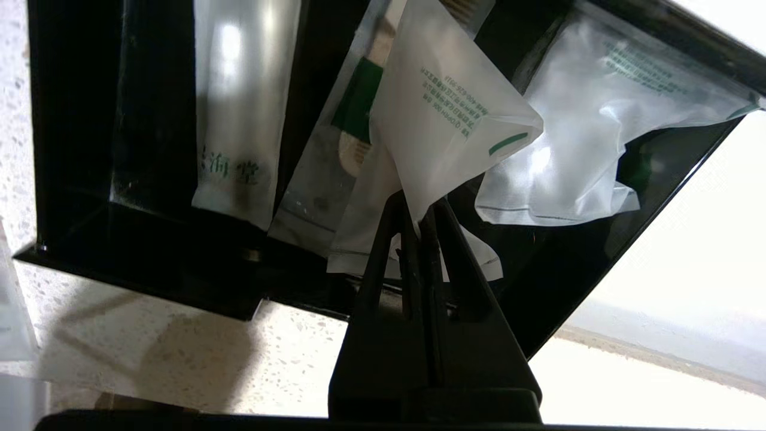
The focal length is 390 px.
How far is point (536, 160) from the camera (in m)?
0.146
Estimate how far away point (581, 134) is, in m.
0.133
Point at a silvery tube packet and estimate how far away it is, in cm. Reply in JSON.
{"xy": [239, 114], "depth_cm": 13.8}
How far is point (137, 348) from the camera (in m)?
0.221
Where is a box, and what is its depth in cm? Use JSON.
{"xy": [77, 150], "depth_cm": 13.6}
